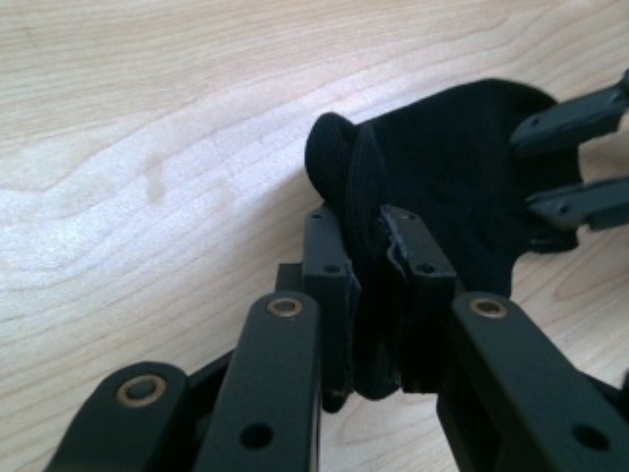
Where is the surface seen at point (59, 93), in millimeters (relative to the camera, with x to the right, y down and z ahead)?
(-83, -47, 139)

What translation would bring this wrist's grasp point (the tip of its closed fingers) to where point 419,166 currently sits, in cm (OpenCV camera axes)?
(2.8, -2.7, 4.4)

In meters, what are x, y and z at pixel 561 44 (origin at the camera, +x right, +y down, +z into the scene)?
(0.130, -0.101, 0.222)

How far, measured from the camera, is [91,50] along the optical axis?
0.145 meters

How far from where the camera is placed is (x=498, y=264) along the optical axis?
0.173m

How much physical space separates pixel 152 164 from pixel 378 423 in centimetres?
12.1

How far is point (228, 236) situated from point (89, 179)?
1.89 inches

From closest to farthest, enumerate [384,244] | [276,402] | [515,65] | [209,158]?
[276,402], [384,244], [209,158], [515,65]

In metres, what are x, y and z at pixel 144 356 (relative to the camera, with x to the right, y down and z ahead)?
(-0.053, 0.038, 0.133)

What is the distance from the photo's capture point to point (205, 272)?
0.472ft

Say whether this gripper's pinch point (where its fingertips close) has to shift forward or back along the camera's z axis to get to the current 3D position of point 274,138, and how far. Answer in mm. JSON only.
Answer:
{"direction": "forward", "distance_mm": 49}

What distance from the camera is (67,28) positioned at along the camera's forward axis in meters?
0.144

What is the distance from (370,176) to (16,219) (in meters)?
0.107

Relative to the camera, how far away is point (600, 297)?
0.200 meters

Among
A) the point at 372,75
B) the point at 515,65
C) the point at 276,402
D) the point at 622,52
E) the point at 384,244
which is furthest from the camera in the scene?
the point at 622,52

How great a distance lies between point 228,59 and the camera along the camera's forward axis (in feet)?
0.526

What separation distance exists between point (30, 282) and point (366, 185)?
4.09 inches

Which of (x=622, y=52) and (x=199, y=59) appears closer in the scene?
(x=199, y=59)

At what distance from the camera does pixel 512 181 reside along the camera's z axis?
175mm

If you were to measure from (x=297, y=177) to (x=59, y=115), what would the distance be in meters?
0.082

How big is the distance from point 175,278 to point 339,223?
6.8 cm

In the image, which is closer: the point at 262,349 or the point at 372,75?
the point at 262,349

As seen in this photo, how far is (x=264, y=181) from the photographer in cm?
15.6

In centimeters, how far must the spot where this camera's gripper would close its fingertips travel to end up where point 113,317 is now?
8.0

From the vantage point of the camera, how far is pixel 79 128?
0.456 feet

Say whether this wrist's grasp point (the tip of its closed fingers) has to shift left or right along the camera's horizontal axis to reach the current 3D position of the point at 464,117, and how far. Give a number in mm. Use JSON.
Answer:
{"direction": "right", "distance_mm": 48}

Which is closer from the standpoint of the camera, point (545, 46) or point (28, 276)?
point (28, 276)
